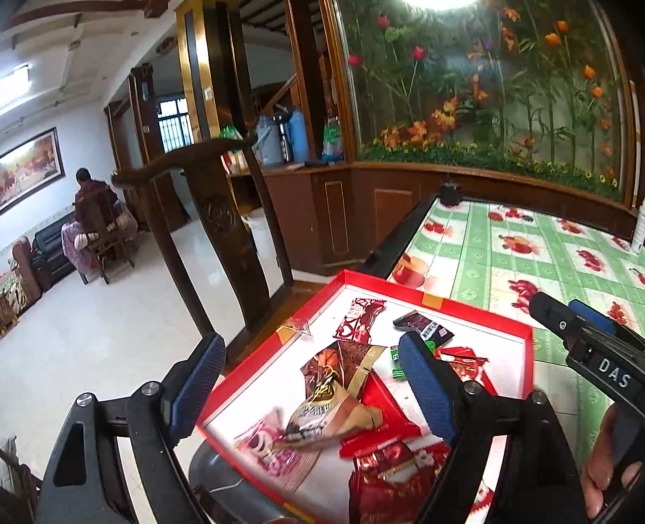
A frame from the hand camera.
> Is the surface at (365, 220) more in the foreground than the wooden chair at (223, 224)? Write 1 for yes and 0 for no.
0
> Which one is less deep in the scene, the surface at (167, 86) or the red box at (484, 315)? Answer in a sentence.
Of the surface at (167, 86) and the red box at (484, 315), the camera is closer to the red box at (484, 315).
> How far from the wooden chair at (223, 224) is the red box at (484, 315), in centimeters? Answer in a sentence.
The real-world distance between the red box at (484, 315) and the wooden chair at (223, 224) is approximately 57.6 centimeters.
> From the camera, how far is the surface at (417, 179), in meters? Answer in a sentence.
The camera is separated from the surface at (417, 179) by 1.294 meters.
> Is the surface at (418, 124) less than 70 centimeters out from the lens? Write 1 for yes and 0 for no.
0
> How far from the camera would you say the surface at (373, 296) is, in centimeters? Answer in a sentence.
From the lens, the surface at (373, 296) is about 33.7 centimeters away.
